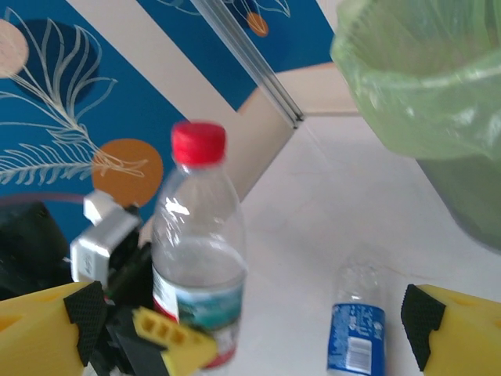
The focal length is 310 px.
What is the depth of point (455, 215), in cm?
37.2
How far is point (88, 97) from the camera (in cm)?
63.1
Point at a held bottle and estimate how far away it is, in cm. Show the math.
Pixel: (199, 263)
Opposite edges: (152, 245), (245, 245)
Apparent span = 245 - 152 = 93 px
Actual span ~ 6.4 cm
Distance = focal length * actual span / apparent span = 310 * 6.4 / 93 = 21.3 cm
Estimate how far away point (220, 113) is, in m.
0.793
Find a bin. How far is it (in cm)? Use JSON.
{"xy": [426, 94], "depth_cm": 18.7}
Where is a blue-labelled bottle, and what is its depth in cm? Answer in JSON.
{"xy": [355, 333], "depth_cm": 34.7}
